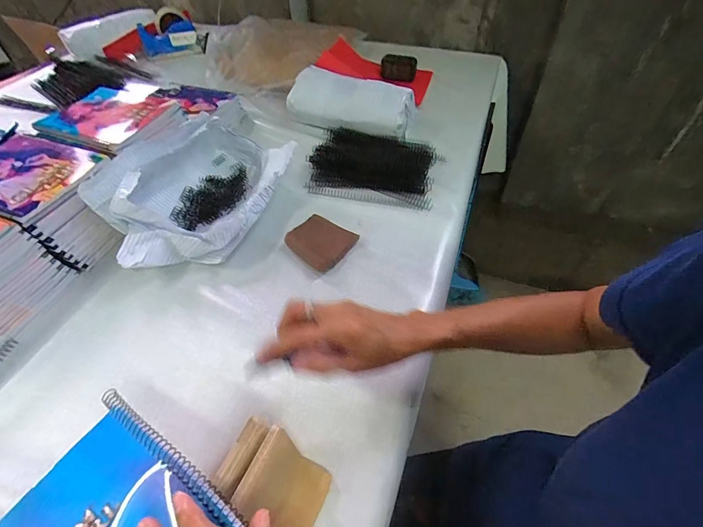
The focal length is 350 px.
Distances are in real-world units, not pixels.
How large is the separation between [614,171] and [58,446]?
155.5 centimetres

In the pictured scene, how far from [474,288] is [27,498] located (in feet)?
4.487

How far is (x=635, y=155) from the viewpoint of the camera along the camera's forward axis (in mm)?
1148

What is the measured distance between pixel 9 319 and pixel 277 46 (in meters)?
0.742

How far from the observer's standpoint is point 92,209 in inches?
20.66

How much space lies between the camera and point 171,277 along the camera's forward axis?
0.535m

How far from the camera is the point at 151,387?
0.426m

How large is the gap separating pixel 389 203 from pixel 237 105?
45.7 cm

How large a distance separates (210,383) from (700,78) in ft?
4.895

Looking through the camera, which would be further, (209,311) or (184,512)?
(209,311)

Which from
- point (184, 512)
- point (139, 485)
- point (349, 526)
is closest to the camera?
point (184, 512)

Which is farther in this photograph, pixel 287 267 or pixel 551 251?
pixel 551 251

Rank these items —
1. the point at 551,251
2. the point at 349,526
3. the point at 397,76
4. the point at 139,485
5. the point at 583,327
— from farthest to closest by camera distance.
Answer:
the point at 551,251
the point at 397,76
the point at 583,327
the point at 349,526
the point at 139,485

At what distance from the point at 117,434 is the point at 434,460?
414 mm

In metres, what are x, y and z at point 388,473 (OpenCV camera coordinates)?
(0.037, 0.214, 0.360)

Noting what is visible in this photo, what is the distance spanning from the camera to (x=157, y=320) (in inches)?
19.15

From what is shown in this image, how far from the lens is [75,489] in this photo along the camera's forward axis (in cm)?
26.2

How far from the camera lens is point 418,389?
410 millimetres

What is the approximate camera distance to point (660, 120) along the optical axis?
108.3 centimetres

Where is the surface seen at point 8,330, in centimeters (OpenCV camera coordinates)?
(-45.5, 8.9, 47.0)

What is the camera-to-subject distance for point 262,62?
857mm

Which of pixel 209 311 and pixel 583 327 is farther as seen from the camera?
pixel 209 311

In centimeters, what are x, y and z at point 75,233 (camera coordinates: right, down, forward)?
(-40.6, -4.4, 52.1)
